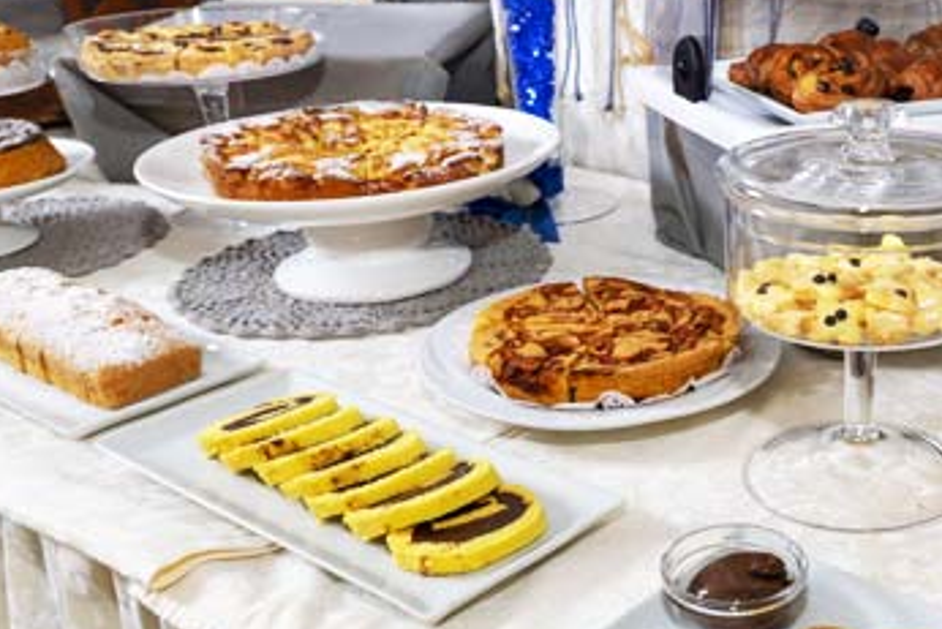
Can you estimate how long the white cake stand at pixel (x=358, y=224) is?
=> Physically, the white cake stand at pixel (x=358, y=224) is about 0.33 m in length.
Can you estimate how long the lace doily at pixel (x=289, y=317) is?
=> Physically, the lace doily at pixel (x=289, y=317) is about 0.31 m in length.
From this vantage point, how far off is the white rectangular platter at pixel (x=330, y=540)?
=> The distance between the lens and the white rectangular platter at pixel (x=330, y=540) is 1.18 m.
